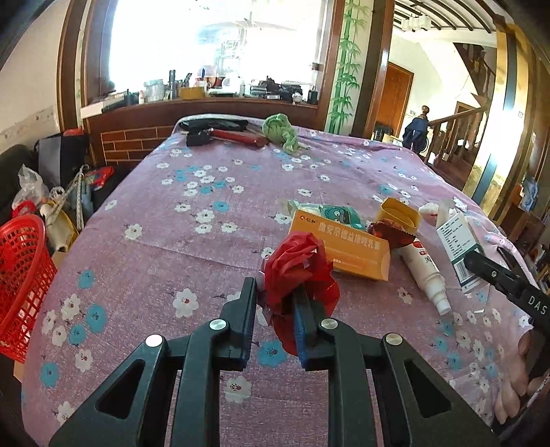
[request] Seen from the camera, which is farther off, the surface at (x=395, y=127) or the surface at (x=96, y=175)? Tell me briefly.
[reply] It's the surface at (x=395, y=127).
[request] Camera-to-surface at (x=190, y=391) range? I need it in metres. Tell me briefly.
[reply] Maybe 0.045 m.
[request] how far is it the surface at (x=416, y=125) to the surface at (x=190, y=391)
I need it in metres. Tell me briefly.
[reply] approx 3.227 m
